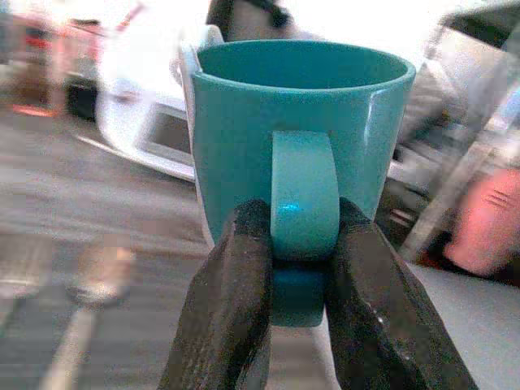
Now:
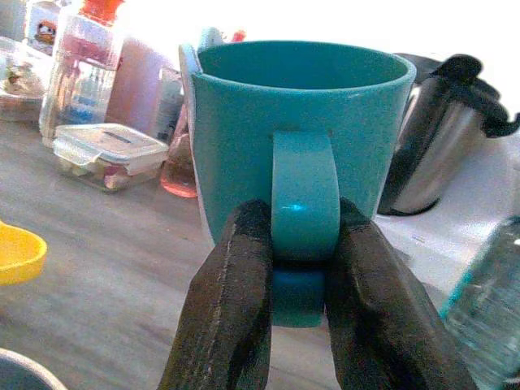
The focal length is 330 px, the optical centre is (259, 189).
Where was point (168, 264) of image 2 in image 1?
[29, 159]
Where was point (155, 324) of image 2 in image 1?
[23, 191]
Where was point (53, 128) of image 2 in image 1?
out of view
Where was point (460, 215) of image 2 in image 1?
hidden
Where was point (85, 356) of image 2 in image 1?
out of view
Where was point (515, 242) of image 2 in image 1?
hidden
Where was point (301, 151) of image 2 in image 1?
moved
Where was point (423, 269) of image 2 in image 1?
hidden
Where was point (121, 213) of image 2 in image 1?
out of view
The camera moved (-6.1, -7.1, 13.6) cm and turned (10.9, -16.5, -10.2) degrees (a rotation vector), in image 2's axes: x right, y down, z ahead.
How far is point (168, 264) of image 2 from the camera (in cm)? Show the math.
In image 1: (29, 159)
Lens distortion: small
Corrected for the turn = (29, 159) rotated by (-10.9, 16.5, 10.2) degrees = (153, 195)
Parallax in y = 195 - 264 = -69 px
Pixels from centre = 195 - 189 = 6 px
Depth = (focal length * move down - pixels from centre * move ahead) / parallax = (330 * (-7.1) - 6 * 13.6) / (-69) = (-2343 - 81.6) / (-69) = -2424.6 / (-69) = 35.1 cm
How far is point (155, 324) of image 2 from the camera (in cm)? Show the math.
In image 1: (23, 191)
Lens distortion: small
Corrected for the turn = (23, 191) rotated by (-10.9, 16.5, 10.2) degrees = (141, 221)
Parallax in y = 221 - 324 = -103 px
Pixels from centre = 221 - 189 = 32 px
Depth = (focal length * move down - pixels from centre * move ahead) / parallax = (330 * (-7.1) - 32 * 13.6) / (-103) = (-2343 - 435.2) / (-103) = -2778.2 / (-103) = 27.0 cm
